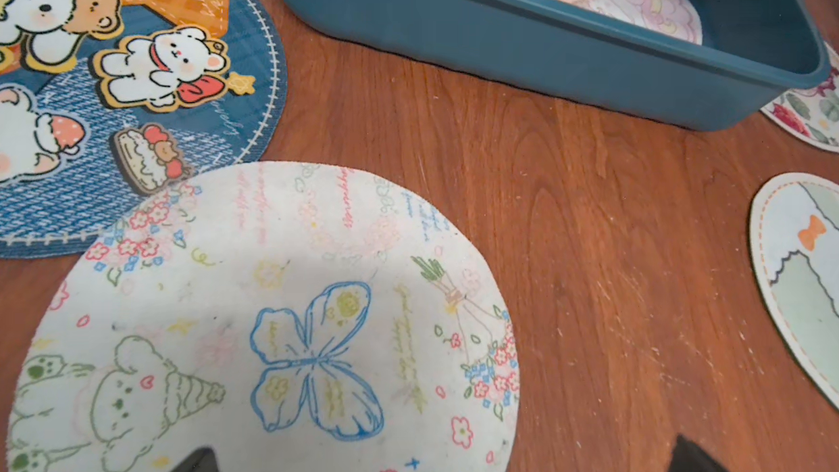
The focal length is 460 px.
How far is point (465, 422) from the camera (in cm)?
18.7
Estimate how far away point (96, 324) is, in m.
0.163
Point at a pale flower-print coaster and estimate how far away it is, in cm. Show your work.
Location: (280, 319)
Endpoints: (18, 378), (519, 378)
Size in pixels = 519 − 18 = 501 px
True size ≈ 18.1 cm
Depth = focal length × true size ÷ size in pixels = 460 × 18.1 ÷ 501 = 16.6 cm
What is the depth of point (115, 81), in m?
0.204
